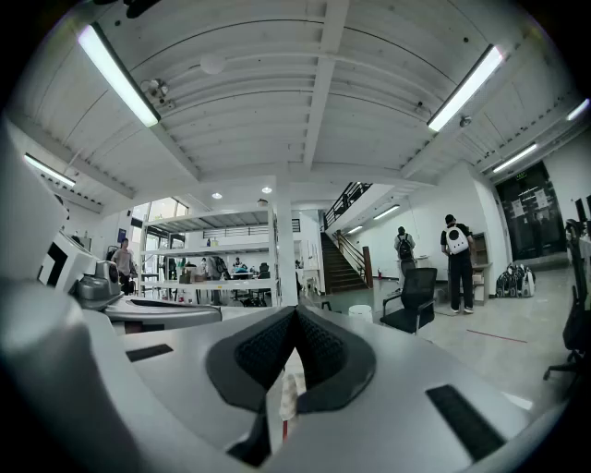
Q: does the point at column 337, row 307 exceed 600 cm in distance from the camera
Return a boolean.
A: false
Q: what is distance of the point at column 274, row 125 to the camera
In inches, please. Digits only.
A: 58.3
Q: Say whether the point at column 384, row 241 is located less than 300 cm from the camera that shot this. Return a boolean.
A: false
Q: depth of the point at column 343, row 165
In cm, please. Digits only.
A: 228.3
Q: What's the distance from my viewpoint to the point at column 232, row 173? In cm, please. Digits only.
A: 212.3
